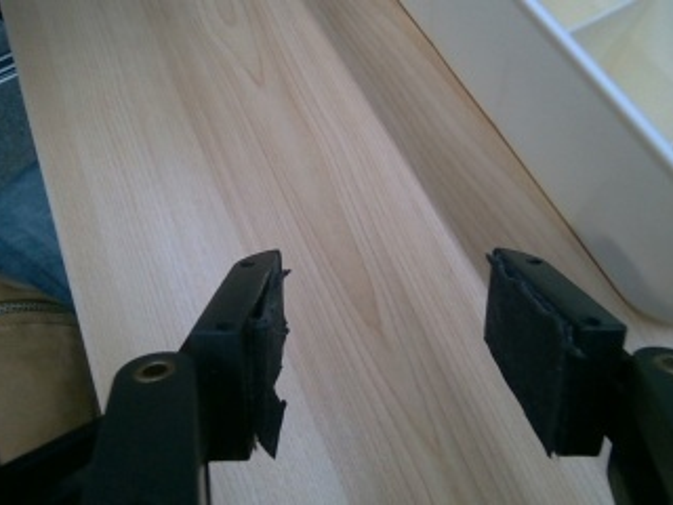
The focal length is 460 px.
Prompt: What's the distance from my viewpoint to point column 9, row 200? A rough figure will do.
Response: ~342 mm.

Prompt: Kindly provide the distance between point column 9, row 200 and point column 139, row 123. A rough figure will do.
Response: ~170 mm.

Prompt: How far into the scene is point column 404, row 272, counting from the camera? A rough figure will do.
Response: ~197 mm.

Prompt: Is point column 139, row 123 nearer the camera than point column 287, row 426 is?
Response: Nope.

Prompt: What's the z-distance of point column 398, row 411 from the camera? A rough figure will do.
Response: ~179 mm.

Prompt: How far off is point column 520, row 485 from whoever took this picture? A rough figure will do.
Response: ~165 mm.

